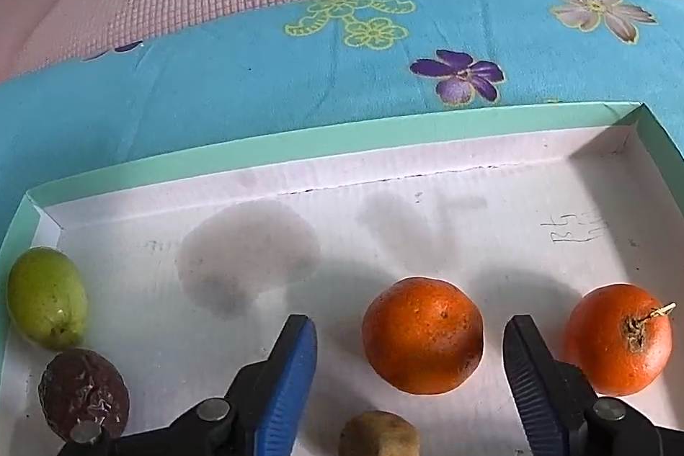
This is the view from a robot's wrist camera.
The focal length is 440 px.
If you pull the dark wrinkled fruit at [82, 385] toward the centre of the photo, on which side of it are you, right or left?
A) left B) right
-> B)
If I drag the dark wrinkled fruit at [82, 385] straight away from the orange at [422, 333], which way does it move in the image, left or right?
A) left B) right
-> A)
